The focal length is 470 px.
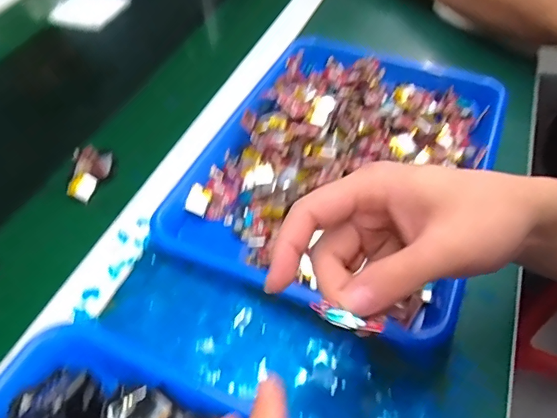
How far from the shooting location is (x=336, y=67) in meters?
0.509

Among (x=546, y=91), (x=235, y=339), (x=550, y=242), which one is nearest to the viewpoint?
(x=550, y=242)

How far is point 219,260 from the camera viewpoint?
0.368 meters

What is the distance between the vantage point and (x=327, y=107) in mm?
463

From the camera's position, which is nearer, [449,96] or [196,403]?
[196,403]

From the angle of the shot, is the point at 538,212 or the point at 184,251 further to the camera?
the point at 184,251

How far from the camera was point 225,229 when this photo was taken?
40.5 cm

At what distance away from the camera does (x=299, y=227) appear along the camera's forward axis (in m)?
0.232

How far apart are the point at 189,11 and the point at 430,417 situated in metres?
1.617

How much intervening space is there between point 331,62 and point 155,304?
1.039ft

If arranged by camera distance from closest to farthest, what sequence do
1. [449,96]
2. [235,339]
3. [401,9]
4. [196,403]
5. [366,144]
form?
[196,403] < [235,339] < [366,144] < [449,96] < [401,9]

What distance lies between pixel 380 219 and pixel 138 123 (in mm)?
1586

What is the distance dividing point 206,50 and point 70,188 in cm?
120.4

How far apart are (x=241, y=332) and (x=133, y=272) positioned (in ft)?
0.356

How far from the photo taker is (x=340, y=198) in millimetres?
235

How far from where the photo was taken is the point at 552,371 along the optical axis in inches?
35.95

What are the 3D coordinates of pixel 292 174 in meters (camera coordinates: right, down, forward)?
(0.011, -0.029, 0.392)

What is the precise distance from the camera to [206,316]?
35.6cm

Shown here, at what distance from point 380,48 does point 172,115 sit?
110.9cm

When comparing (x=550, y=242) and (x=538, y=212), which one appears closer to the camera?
(x=538, y=212)

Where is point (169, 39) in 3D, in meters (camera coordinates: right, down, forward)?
(-0.390, -0.606, 1.662)

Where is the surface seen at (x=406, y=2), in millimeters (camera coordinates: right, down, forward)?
(182, -294, 665)

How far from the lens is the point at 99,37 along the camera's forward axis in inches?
76.45
